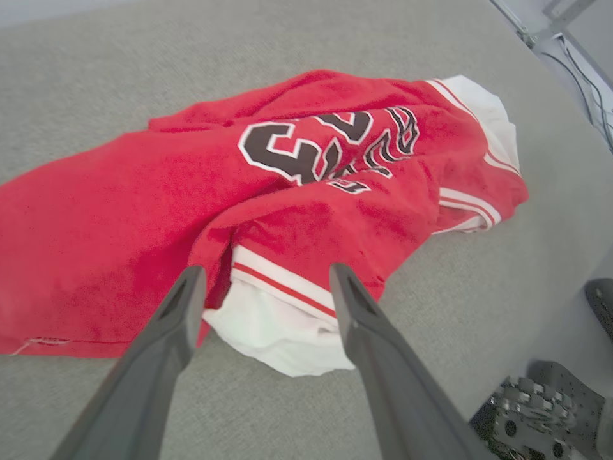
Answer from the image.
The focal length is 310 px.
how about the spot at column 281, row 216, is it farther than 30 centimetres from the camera No.
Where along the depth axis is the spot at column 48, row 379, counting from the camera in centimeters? Roughly 16 centimetres from the viewpoint.
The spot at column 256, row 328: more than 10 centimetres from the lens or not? Yes.
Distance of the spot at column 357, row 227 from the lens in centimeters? About 19 centimetres from the camera.
